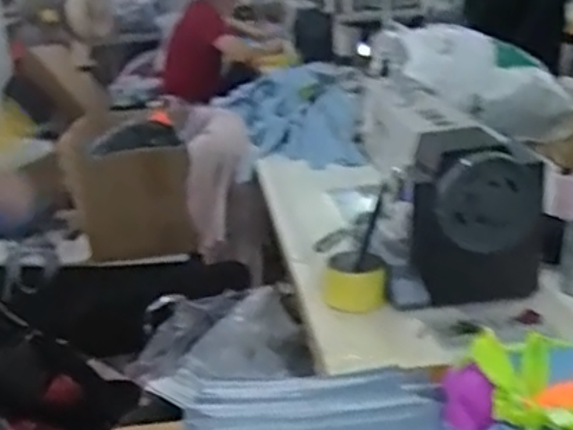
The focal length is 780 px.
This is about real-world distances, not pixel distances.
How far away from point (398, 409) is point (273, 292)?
0.442 meters

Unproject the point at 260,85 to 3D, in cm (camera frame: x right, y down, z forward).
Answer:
(-7.4, -36.6, 222.9)

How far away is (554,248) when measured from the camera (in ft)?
3.305

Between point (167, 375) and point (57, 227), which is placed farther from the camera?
point (57, 227)

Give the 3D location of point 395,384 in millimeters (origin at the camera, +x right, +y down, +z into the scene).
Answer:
(115, 180, 819)

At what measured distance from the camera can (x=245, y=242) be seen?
1865mm

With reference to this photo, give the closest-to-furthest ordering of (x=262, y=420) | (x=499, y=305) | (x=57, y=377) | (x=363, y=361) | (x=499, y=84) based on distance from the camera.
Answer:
(x=262, y=420) < (x=363, y=361) < (x=499, y=305) < (x=57, y=377) < (x=499, y=84)

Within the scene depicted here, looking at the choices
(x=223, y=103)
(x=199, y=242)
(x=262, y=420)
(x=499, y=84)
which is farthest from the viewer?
(x=223, y=103)

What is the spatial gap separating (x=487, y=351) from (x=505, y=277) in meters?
0.322

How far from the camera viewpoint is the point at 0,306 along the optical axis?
6.356 ft

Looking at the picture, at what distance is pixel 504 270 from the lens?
1.000 metres

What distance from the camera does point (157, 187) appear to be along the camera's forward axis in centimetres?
179.3

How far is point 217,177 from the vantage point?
1784mm

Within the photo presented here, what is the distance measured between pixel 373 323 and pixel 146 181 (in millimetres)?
943

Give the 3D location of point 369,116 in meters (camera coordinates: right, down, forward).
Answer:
(0.136, -0.162, 1.299)

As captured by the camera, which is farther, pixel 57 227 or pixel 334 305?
pixel 57 227

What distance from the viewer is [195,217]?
182.6 centimetres

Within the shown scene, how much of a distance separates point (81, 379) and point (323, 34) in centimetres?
205.3

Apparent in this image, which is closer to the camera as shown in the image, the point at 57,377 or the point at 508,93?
the point at 57,377

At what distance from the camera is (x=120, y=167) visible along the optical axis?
1743 mm

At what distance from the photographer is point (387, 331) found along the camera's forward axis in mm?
941

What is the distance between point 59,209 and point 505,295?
4.954ft

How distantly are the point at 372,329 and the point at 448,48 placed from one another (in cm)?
101.2
